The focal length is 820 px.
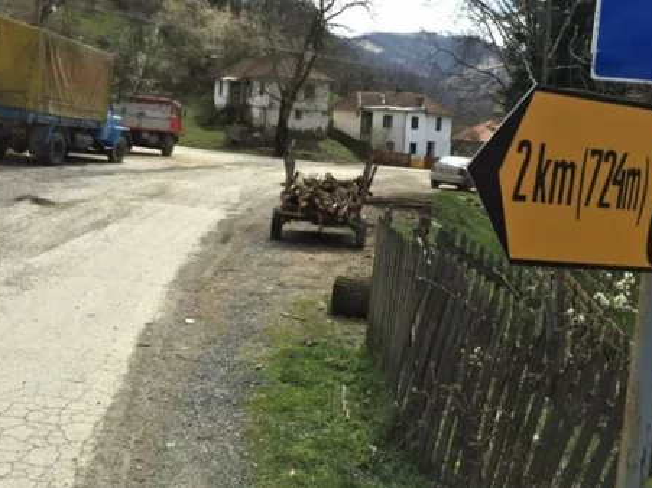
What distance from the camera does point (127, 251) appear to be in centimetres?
1193

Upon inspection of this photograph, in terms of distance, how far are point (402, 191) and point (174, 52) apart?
52.8m

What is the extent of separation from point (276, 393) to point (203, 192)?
577 inches

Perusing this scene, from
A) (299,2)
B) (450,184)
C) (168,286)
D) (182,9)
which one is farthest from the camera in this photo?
(182,9)

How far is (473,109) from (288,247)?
15.1 m

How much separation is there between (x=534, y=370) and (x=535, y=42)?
60.3 feet

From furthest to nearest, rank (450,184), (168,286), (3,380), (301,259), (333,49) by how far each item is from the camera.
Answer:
(333,49)
(450,184)
(301,259)
(168,286)
(3,380)

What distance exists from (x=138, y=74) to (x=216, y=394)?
194ft

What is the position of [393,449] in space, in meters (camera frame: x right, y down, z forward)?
(0.43, 1.30, 5.18)

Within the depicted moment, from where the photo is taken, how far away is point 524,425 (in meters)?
3.73

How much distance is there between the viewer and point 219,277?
35.8 feet

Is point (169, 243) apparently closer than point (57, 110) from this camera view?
Yes

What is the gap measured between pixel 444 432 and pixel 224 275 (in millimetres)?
6885

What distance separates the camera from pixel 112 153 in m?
26.6

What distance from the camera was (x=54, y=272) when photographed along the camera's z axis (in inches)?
398

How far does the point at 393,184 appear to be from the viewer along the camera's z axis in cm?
2817

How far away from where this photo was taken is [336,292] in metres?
9.11

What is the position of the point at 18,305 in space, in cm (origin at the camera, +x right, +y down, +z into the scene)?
(-310, 62, 836)

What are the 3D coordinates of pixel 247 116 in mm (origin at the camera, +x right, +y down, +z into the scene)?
(-6436, -10556, 67971)

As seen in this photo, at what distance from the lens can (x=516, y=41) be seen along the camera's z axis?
22639mm

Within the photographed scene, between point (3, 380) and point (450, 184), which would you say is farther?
point (450, 184)

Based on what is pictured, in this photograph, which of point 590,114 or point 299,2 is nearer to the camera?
point 590,114

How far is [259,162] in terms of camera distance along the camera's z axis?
37889mm
